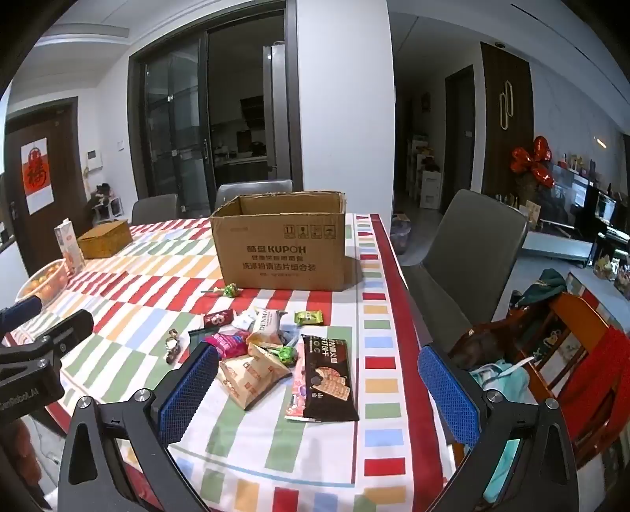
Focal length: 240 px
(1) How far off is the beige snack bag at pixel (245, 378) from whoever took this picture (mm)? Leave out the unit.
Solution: 247
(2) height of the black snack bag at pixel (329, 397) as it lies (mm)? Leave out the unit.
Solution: 26
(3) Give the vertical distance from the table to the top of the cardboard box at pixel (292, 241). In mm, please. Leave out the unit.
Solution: 146
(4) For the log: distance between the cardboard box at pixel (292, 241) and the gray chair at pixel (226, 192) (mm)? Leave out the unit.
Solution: 744
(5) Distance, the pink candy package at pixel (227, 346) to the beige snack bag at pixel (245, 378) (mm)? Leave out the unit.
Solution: 56
